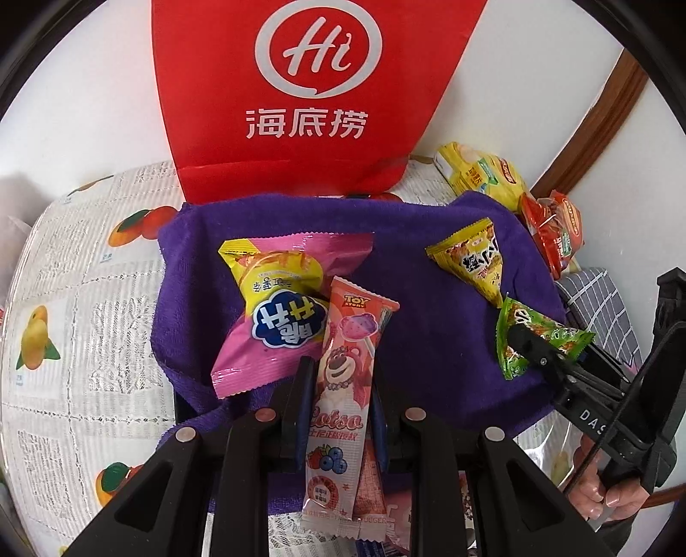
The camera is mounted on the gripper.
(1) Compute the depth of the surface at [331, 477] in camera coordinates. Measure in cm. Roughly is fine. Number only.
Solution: 8
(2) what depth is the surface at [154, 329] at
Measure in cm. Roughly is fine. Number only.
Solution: 13
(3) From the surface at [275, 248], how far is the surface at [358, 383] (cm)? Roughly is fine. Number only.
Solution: 11
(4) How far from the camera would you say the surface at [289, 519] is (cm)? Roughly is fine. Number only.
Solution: 12
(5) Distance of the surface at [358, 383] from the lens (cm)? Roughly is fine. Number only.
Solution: 10
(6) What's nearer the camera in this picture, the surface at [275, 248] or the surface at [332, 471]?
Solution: surface at [332, 471]
